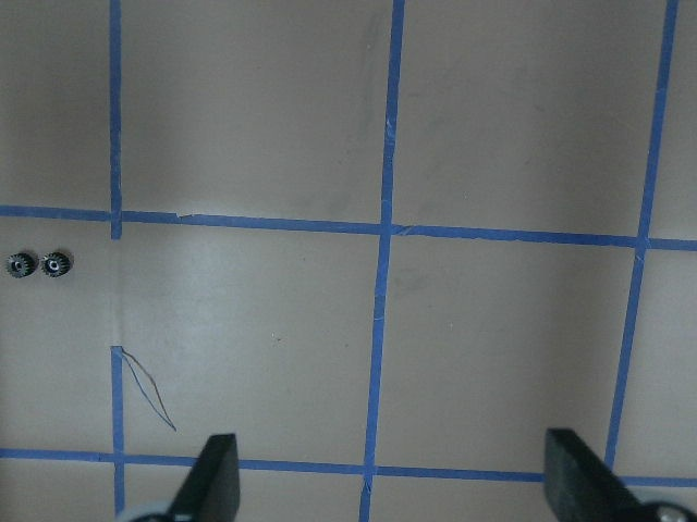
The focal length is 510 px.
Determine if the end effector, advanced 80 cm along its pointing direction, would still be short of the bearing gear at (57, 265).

No.

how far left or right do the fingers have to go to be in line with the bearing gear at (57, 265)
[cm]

That's 28.1 cm to the left.

